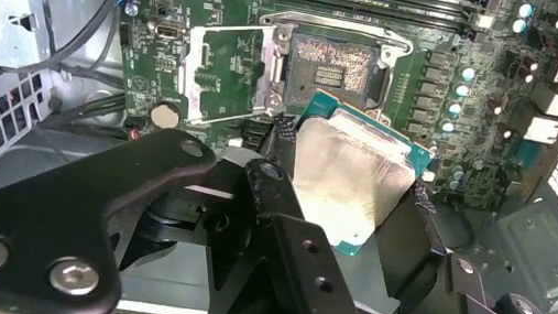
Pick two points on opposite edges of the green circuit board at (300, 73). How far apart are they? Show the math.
Real size ≈ 29.3 cm
Opposite edges: (124, 73), (549, 73)
Apparent size = 549 - 124 = 425 px
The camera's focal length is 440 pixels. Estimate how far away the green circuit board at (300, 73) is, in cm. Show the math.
Depth = focal length · real size / apparent size = 440 · 29.3 / 425 = 30.3 cm
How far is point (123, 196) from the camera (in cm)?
7.9
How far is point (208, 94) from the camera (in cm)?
31.3
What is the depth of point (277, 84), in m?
0.303
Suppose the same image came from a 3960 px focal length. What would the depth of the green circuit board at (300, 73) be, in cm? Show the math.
Depth = focal length · real size / apparent size = 3960 · 29.3 / 425 = 273.0 cm
